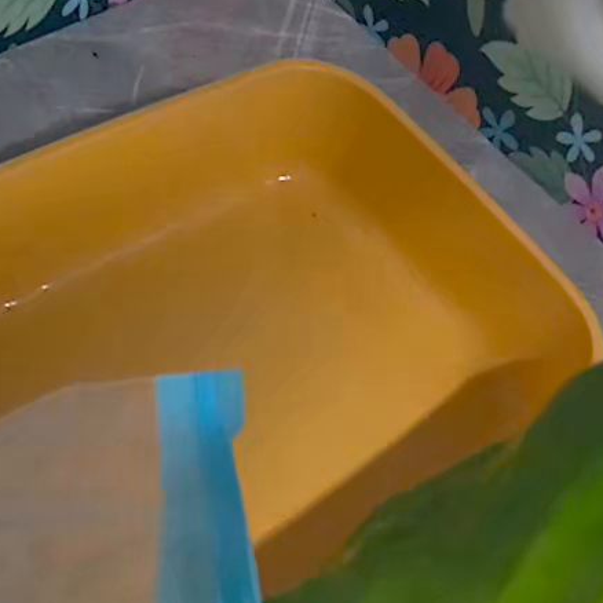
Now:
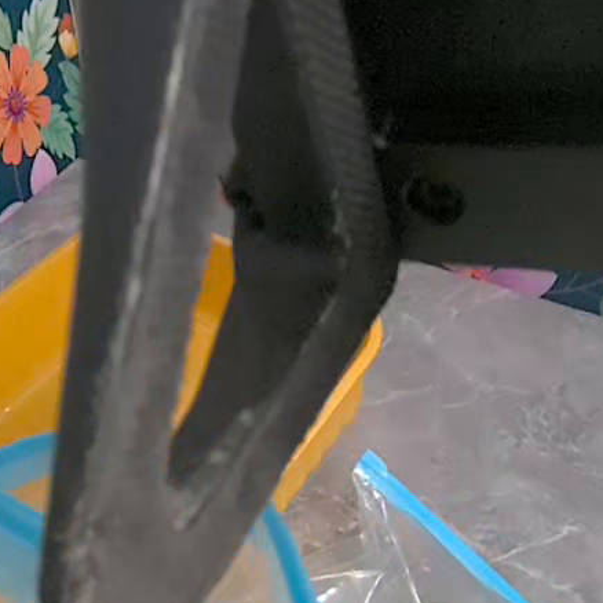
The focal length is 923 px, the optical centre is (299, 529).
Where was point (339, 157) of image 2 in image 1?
moved
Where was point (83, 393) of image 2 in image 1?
moved
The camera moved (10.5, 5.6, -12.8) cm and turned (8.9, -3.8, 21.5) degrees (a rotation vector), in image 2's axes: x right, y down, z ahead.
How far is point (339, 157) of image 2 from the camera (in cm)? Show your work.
Match in image 1: it moved, so can't triangulate
Depth by eye ≈ 11.4 cm
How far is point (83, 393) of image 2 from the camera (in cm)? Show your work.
Match in image 1: it moved, so can't triangulate
Depth by eye ≈ 8.7 cm
